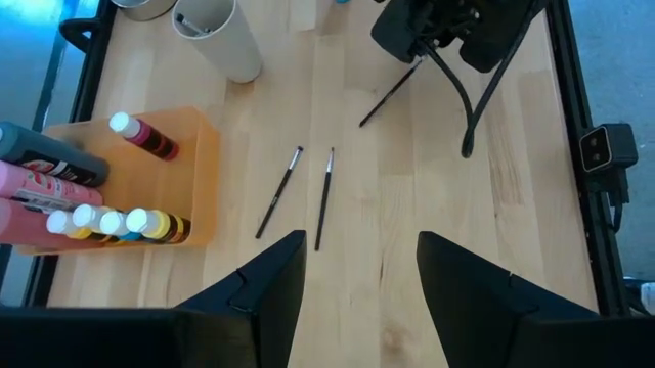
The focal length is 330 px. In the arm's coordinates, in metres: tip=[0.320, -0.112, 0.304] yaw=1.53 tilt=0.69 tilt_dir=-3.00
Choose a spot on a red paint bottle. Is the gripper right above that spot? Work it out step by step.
Red paint bottle: at (133, 128)
Going straight down, the gripper lands at: (378, 283)
Error right in the image ~ -0.298 m
Error up in the image ~ 0.189 m
Image right, in the arm's axes = (cos(yaw), sin(yaw)) = (cos(1.53), sin(1.53)) = (0.041, 0.999)
Image up, in the arm's axes = (-sin(yaw), cos(yaw)) = (-0.999, 0.041)
Move = error right * image right + error up * image up = -0.298 * (0.041, 0.999) + 0.189 * (-0.999, 0.041) = (-0.201, -0.290) m
Target = tip + move = (0.320, -0.112) + (-0.201, -0.290) = (0.119, -0.402) m
Distance to move = sqrt((-0.201)**2 + (-0.290)**2) = 0.353 m
Lined up (within 0.02 m)? 0.353 >= 0.02, so no
